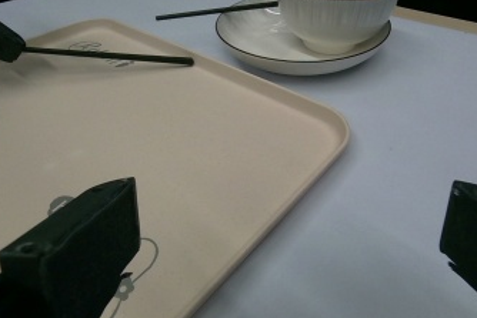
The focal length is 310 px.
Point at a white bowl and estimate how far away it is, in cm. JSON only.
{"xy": [333, 19], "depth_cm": 26.9}
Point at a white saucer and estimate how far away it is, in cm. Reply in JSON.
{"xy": [253, 32], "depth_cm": 35.0}
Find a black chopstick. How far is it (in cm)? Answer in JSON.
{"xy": [227, 9], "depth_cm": 34.0}
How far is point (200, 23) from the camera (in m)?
0.391
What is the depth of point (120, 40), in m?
0.369
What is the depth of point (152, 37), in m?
0.349
